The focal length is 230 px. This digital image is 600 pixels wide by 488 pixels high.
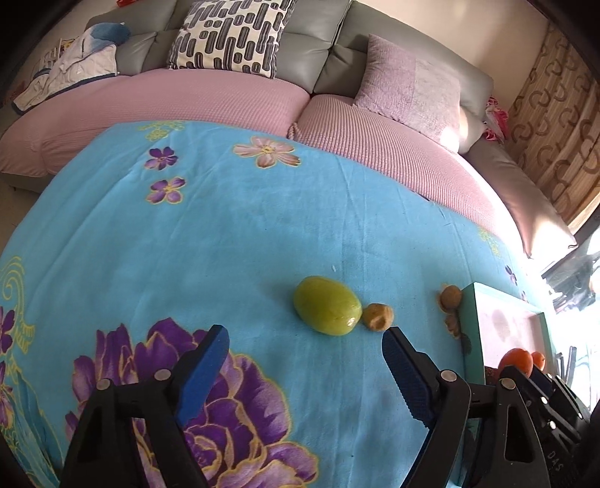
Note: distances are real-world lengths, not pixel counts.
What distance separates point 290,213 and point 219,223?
0.227 ft

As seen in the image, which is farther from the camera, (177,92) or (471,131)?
(471,131)

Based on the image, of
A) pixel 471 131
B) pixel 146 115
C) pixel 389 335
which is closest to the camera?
pixel 389 335

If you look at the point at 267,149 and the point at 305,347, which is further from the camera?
the point at 267,149

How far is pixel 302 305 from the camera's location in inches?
6.08

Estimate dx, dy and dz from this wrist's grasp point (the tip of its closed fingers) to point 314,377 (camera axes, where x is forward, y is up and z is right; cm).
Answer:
(1.3, -4.2, 0.8)

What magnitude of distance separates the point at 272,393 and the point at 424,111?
31.07 inches

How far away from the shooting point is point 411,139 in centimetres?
49.6

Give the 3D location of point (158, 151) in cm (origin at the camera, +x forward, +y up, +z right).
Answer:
(21.3, 13.7, -17.7)

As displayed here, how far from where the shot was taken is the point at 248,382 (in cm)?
13.0

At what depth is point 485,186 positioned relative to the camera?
20.79 inches

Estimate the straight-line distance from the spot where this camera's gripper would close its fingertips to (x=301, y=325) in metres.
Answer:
0.03

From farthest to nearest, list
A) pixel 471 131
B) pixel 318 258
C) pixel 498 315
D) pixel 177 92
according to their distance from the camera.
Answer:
pixel 471 131 → pixel 177 92 → pixel 498 315 → pixel 318 258

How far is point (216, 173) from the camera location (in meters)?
0.22

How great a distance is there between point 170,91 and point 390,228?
1.776 feet

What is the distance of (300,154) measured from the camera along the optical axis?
288mm

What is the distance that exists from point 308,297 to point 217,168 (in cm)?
17.8

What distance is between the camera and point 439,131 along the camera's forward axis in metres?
0.55

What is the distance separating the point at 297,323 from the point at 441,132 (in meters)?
0.76

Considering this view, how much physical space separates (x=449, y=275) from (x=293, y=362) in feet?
0.73

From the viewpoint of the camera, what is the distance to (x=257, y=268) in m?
0.18

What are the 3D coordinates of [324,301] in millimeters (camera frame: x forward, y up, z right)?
(150, -25, 14)

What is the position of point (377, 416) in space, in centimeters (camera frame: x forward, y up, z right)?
(13.7, -11.2, 5.4)

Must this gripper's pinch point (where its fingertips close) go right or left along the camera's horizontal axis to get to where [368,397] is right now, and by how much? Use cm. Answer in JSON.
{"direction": "right", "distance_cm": 4.7}

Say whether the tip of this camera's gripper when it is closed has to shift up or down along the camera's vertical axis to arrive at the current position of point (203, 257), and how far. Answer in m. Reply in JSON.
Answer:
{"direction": "up", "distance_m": 0.041}

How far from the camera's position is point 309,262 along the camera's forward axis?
0.20m

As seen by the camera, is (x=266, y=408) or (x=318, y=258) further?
(x=318, y=258)
